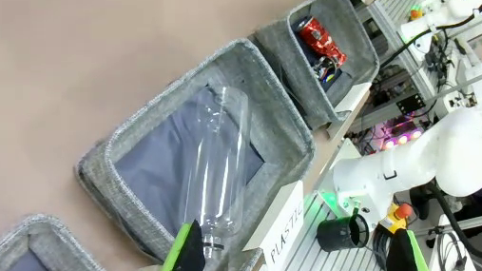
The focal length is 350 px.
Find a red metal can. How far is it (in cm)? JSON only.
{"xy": [310, 30], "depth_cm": 72.2}
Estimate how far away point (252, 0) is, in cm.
68.8
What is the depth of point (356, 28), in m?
0.767
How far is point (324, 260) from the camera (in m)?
0.816
